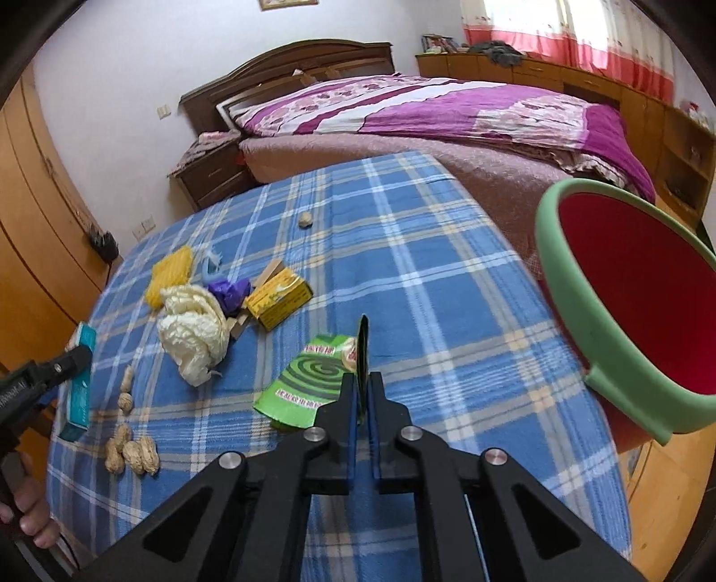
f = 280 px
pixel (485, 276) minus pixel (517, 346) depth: 0.037 m
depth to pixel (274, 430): 0.137 m
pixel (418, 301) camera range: 0.173 m
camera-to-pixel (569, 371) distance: 0.117 m
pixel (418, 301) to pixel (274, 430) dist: 0.117 m
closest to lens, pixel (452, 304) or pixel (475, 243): pixel (452, 304)
